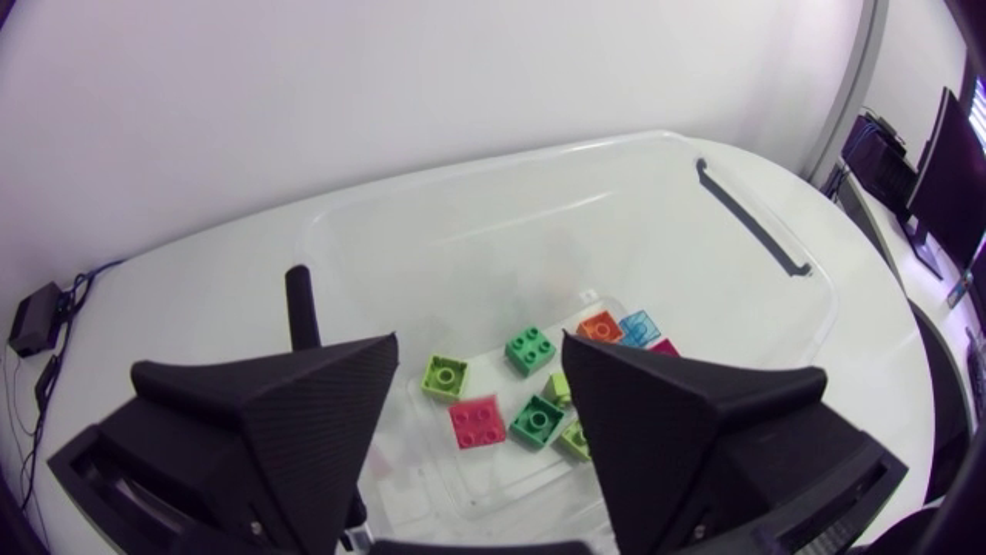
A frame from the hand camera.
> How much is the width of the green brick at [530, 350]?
36 mm
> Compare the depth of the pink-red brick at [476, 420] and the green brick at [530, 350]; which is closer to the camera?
the pink-red brick
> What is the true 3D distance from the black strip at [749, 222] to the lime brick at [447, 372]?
258 mm
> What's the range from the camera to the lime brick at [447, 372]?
267 mm
